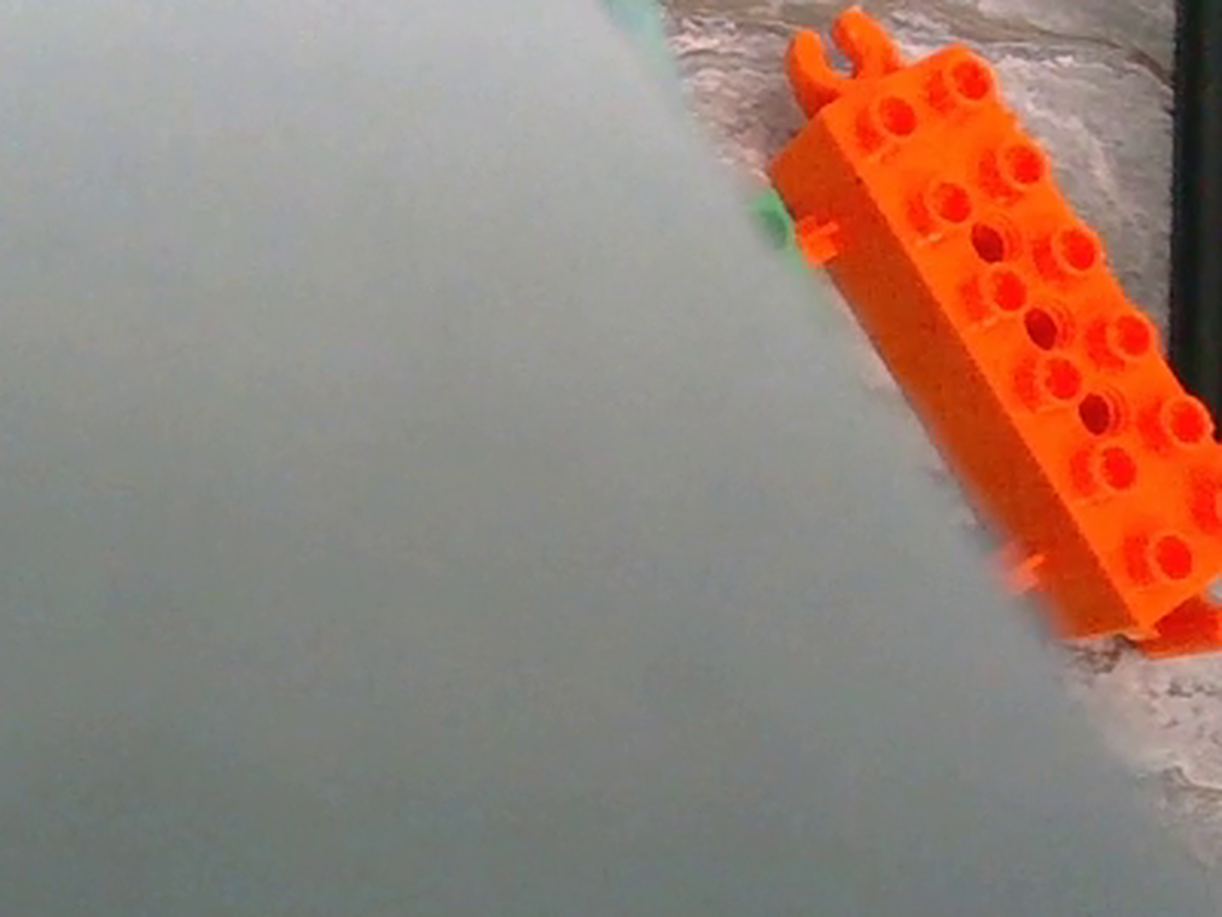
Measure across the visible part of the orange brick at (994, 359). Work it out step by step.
Actual size ≈ 3.6 cm
Edge pixels: (918, 409), (1115, 281)
Size in pixels = √((1115 − 918)² + (409 − 281)²) = 235 px
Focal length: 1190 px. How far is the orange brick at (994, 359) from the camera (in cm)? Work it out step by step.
Distance = focal length × actual size / size in pixels = 1190 × 3.6 / 235 = 18.2 cm
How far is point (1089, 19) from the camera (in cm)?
23.3
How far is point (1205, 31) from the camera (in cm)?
23.1
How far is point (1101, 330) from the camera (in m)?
0.187
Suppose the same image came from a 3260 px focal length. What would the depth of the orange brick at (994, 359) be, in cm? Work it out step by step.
Distance = focal length × actual size / size in pixels = 3260 × 3.6 / 235 = 49.9 cm
